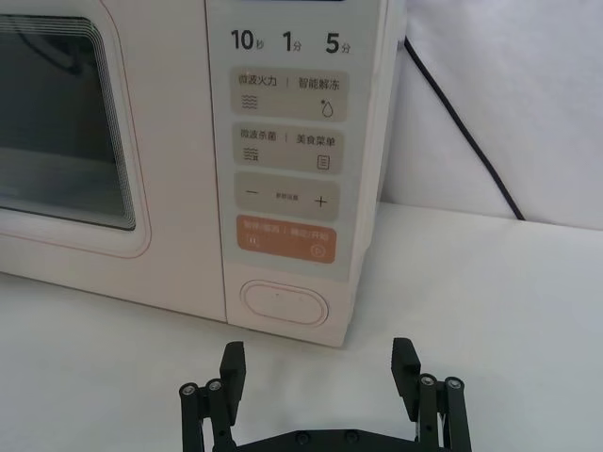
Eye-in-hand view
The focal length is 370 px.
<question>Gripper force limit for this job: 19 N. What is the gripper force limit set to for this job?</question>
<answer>19 N</answer>
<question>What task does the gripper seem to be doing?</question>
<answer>It seems to be approaching the microwave, perhaps to press a button or open the door, though the exact task isn't clear.</answer>
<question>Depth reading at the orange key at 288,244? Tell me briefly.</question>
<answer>Roughly 21.1 centimeters from the viewpoint.</answer>
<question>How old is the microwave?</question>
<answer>Can't tell from the photo.</answer>
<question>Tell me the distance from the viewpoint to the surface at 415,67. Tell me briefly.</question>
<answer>It's 41.7 centimeters away.</answer>
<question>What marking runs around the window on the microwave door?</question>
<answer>A thin reddish line with rounded corners runs around the window.</answer>
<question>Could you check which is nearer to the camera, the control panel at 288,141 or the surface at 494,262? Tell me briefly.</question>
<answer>It looks like the control panel at 288,141 is nearer.</answer>
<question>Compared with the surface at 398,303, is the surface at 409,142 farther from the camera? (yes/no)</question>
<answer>yes</answer>
